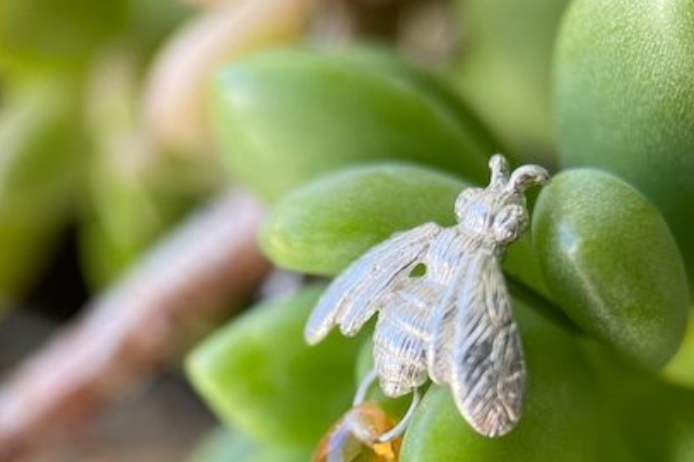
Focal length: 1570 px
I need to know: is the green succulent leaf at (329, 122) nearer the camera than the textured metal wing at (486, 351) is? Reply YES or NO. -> NO.
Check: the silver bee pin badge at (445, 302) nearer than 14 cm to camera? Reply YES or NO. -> YES.
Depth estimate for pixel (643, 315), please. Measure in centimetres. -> Close to 8.1 cm.
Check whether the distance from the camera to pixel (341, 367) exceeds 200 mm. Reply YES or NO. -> NO.
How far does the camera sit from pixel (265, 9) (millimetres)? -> 123 mm or so.
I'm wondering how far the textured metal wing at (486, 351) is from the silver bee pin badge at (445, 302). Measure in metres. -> Estimated: 0.003 m.
